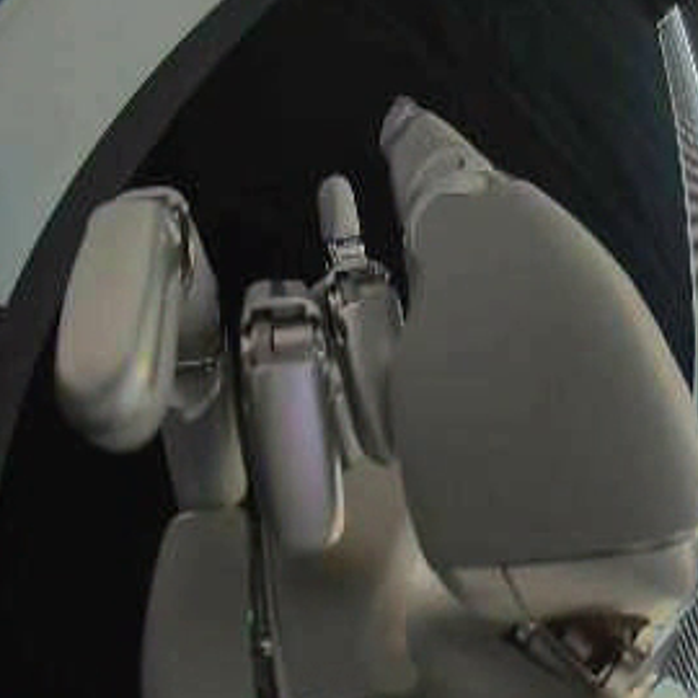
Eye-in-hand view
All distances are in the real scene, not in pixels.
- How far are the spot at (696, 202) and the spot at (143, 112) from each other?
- Just about 2.143 metres.
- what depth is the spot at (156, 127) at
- About 0.260 metres.
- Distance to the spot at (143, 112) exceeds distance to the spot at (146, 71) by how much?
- By about 0.037 metres.
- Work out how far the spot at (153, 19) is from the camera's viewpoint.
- 0.168 metres from the camera.
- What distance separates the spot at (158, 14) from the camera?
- Its depth is about 0.169 metres.
